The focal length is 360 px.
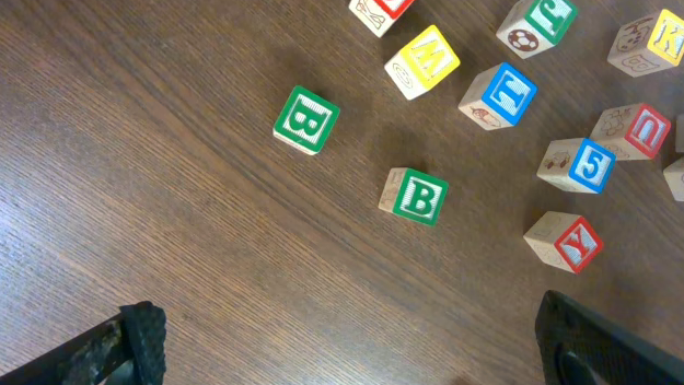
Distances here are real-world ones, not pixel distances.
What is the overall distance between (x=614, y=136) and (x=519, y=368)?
0.187m

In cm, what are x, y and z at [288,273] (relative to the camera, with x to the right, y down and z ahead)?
(-3.6, 5.5, 23.9)

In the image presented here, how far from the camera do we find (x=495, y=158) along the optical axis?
26.2 centimetres

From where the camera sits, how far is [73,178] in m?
0.212

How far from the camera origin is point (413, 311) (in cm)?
25.6

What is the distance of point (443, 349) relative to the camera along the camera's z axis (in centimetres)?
26.2

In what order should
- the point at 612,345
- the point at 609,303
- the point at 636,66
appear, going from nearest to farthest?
the point at 612,345, the point at 636,66, the point at 609,303

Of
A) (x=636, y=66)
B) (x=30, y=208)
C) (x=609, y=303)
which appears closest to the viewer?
(x=30, y=208)

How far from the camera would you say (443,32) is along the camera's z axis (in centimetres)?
25.1

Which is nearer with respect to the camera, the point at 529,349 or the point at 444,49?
the point at 444,49

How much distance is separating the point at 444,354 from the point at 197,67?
0.264 meters

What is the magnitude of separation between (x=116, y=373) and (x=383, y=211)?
0.617 feet

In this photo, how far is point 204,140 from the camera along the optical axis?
8.85 inches

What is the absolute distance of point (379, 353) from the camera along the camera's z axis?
0.253 m

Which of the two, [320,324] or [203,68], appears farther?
[320,324]

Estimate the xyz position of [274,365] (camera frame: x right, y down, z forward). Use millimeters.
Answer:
(-46, 118, 240)

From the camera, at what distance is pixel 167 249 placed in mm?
224

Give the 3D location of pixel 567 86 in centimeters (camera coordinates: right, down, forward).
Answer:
(17.2, -8.1, 27.0)

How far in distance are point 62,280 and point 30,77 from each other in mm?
123

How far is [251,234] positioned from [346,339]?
0.100 m

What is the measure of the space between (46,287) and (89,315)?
30 millimetres

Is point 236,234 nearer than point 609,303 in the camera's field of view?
Yes

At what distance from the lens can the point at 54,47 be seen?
8.16 inches
